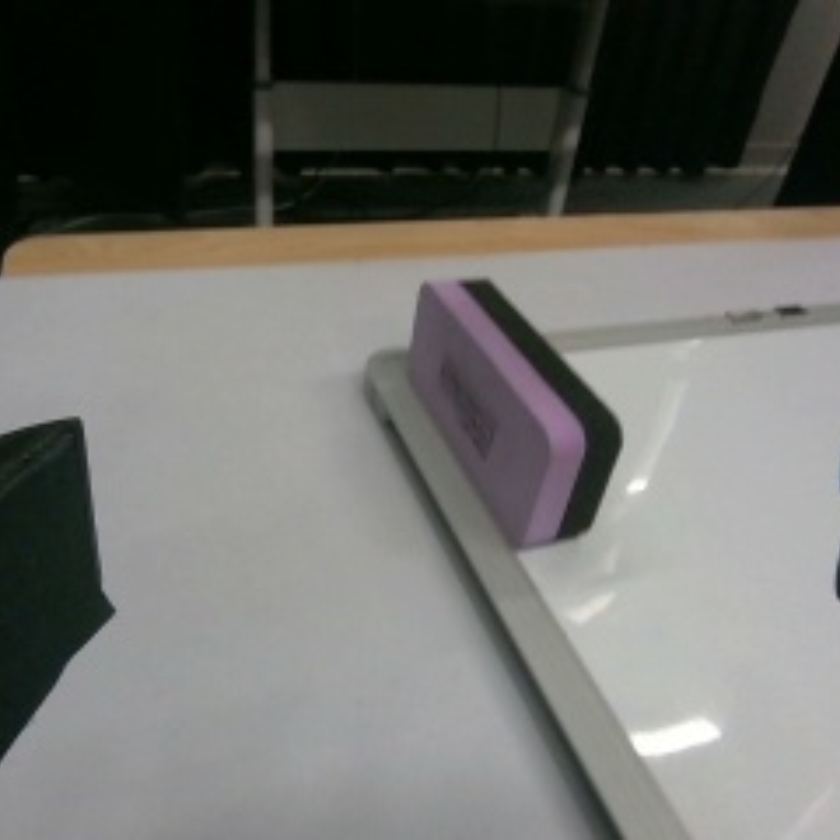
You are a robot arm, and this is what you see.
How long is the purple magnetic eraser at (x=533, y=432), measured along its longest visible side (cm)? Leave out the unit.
10.8
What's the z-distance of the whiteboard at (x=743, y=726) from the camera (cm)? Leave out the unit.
21.5
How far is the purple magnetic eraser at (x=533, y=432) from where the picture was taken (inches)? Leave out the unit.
9.4
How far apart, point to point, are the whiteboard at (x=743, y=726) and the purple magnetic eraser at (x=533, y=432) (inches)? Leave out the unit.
4.1
